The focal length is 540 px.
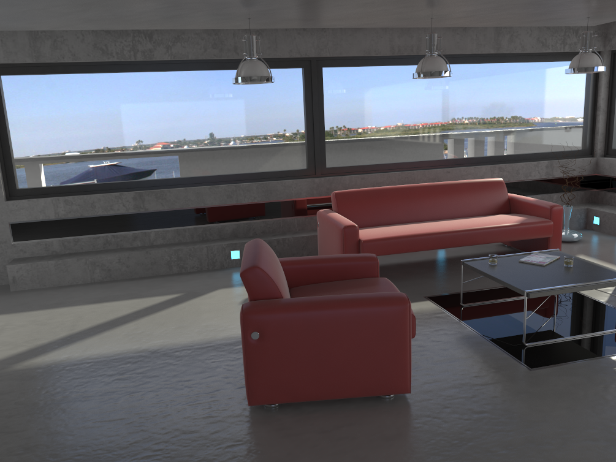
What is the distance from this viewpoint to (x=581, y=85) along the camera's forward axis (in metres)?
7.82

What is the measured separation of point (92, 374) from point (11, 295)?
259cm

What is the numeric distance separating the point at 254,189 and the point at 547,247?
11.5 feet

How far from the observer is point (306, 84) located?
6.80 metres

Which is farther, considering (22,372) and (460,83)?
(460,83)

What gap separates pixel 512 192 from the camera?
25.3ft

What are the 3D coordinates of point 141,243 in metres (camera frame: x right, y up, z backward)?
(-2.01, -0.15, -6.60)

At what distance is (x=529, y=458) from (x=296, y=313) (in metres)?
1.45

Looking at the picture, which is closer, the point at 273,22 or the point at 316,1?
the point at 316,1

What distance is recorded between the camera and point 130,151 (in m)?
6.50

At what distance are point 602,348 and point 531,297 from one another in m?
0.65

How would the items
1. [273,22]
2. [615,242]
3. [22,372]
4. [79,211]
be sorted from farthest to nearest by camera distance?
[615,242], [79,211], [273,22], [22,372]

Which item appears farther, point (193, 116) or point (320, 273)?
point (193, 116)

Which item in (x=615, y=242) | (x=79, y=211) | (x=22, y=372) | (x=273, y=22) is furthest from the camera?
(x=615, y=242)

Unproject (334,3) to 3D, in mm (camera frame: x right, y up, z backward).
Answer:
(217, 1837, -4388)

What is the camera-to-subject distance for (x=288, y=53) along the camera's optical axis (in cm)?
658

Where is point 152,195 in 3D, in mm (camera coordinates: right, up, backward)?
(-1865, 422, -6518)

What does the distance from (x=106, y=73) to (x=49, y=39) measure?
655mm

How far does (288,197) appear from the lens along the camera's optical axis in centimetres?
693

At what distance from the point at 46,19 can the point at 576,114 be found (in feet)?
22.8

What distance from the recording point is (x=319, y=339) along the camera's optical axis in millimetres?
3261

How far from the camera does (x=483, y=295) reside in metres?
5.24

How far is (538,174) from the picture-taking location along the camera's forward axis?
7.76 meters
